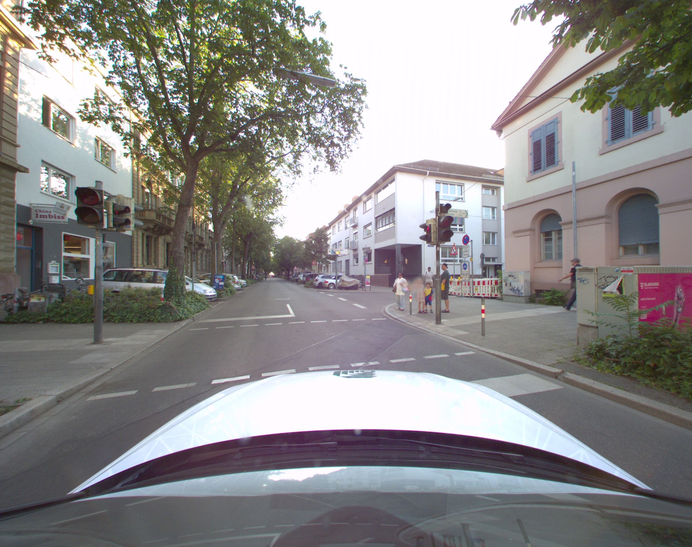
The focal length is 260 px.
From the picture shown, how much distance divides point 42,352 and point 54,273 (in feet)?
31.9

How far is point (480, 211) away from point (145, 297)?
27018 mm

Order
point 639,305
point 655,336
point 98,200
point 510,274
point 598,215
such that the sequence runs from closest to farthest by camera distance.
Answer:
point 655,336
point 639,305
point 98,200
point 598,215
point 510,274

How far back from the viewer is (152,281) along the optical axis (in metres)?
11.5

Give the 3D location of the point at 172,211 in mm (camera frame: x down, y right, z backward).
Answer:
(-2090, -6197, -9000)

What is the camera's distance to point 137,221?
6243mm

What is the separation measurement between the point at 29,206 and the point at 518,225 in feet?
67.4

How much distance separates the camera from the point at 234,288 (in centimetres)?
1785

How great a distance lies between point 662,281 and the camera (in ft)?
14.6

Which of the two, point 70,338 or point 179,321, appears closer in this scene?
point 70,338

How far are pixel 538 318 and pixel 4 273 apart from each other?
17.9 meters

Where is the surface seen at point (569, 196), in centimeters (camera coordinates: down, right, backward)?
(-289, 843, -1001)

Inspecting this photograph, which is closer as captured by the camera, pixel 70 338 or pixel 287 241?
pixel 70 338

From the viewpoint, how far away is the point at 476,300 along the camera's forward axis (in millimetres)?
13003

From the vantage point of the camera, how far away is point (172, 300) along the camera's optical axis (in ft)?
29.1

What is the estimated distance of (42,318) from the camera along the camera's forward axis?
7.02 m

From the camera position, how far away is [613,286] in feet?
14.5

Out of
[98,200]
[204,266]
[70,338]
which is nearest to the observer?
[98,200]

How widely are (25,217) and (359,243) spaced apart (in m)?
26.9

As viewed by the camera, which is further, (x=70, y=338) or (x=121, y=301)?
(x=121, y=301)

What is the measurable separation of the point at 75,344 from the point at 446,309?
10172 millimetres

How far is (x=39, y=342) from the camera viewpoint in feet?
18.0

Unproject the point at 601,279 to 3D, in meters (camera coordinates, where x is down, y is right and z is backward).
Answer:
(0.13, 4.47, -4.61)
